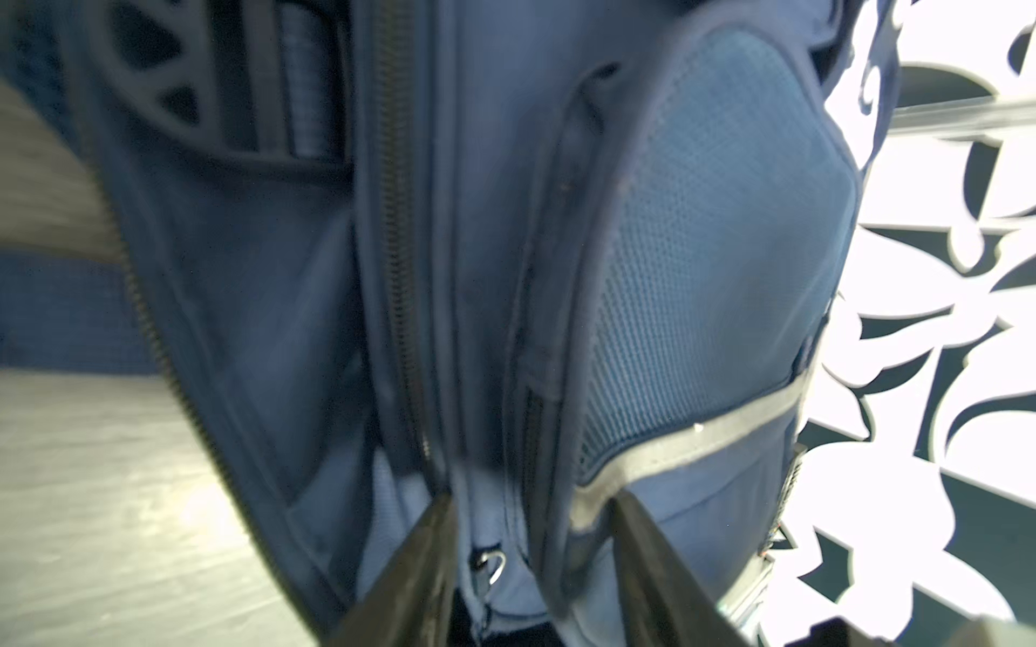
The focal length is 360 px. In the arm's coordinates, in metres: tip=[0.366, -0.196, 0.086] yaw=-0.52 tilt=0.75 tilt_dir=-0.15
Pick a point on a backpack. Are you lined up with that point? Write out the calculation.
Backpack: at (656, 144)
Spot straight below the gripper: (526, 517)
Error right in the image ≈ 0.013 m
Error up in the image ≈ 0.084 m
Image right, in the arm's axes = (cos(yaw), sin(yaw)) = (cos(-0.52), sin(-0.52)) = (0.868, -0.497)
Image up, in the arm's axes = (-sin(yaw), cos(yaw)) = (0.497, 0.868)
Move = error right × image right + error up × image up = 0.013 × (0.868, -0.497) + 0.084 × (0.497, 0.868) = (0.053, 0.066) m
Target = tip + move = (0.366, -0.196) + (0.053, 0.066) = (0.419, -0.130) m
Length of the move = √(0.053² + 0.066²) = 0.085 m
Lined up (within 0.02 m)? 0.085 ≥ 0.02, so no
